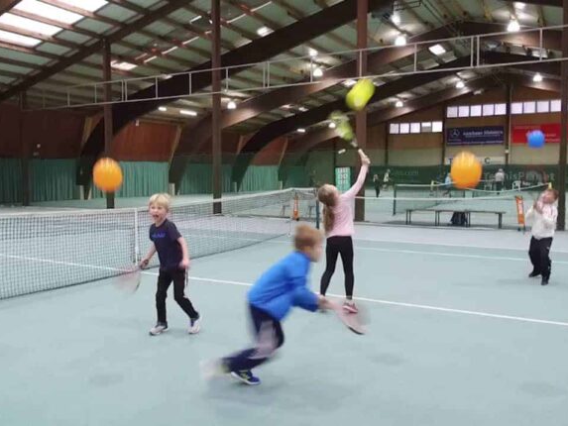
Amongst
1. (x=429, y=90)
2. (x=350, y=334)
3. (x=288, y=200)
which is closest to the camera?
(x=350, y=334)

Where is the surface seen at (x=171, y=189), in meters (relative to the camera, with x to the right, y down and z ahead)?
(-6.78, -1.41, 32.23)

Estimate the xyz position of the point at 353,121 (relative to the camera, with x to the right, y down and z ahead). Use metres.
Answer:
(4.36, -5.80, 34.48)

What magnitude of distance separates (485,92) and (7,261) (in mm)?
36326

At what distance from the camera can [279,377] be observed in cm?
446

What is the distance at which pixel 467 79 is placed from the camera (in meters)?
37.0

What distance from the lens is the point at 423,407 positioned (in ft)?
12.9

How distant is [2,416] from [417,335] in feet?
12.9

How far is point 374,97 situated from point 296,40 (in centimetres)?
1348

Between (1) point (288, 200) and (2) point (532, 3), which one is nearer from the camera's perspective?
(2) point (532, 3)

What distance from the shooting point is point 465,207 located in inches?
841

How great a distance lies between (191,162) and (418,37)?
1551cm

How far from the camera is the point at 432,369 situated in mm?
4705

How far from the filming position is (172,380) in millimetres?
4331

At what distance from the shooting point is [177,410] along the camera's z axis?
3.79 m

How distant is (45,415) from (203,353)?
1.64 meters

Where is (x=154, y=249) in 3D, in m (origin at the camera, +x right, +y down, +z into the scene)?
(-1.33, 0.37, 5.45)

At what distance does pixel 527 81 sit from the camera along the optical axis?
3667 cm

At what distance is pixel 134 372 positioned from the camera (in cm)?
449

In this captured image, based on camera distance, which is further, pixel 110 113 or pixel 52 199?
pixel 52 199

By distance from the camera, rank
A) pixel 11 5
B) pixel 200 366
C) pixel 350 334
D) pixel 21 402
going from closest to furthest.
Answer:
pixel 21 402 → pixel 200 366 → pixel 350 334 → pixel 11 5

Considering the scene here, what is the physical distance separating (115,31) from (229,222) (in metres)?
8.50

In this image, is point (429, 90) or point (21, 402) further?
point (429, 90)
